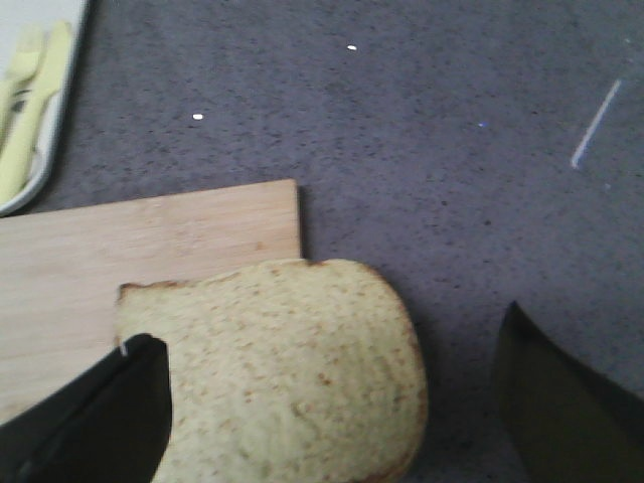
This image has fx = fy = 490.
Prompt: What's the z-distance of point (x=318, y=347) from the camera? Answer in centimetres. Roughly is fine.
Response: I'd estimate 23 cm.

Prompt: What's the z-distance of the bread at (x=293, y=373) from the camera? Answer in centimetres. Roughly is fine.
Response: I'd estimate 23 cm.

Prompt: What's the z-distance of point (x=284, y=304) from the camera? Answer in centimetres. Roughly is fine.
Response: I'd estimate 25 cm.

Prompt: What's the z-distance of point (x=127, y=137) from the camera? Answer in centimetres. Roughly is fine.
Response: I'd estimate 34 cm.

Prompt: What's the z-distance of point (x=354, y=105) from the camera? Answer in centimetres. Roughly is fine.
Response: I'd estimate 34 cm.

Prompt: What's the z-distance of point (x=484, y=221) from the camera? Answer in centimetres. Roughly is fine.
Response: I'd estimate 29 cm.

